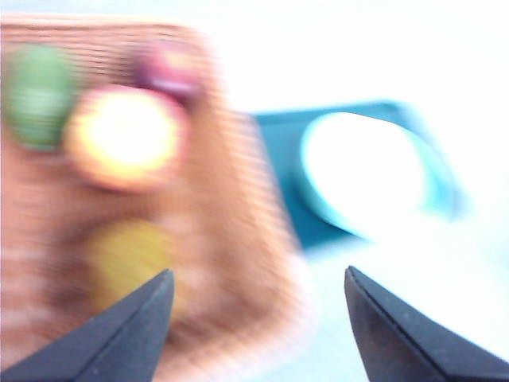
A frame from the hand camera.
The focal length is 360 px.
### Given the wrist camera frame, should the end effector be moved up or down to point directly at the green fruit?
up

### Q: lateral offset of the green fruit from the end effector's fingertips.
left: 0.155 m

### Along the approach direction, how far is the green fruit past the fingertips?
0.152 m

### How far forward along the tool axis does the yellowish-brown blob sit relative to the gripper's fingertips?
0.092 m

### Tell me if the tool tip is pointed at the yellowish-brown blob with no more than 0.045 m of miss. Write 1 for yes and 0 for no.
0

